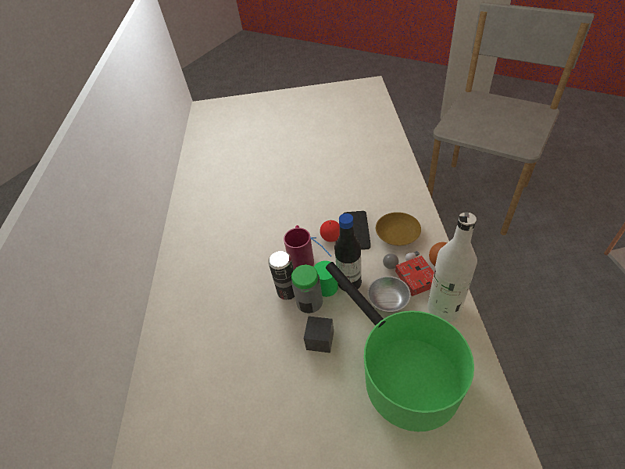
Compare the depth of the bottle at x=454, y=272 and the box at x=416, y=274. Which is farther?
box
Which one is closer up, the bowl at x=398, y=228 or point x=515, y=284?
bowl at x=398, y=228
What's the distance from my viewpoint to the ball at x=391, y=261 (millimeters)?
1019
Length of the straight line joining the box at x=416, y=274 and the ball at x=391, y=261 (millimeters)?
68
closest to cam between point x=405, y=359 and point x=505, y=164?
point x=405, y=359
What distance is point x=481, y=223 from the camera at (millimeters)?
2022
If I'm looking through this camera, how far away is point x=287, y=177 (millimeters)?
1329
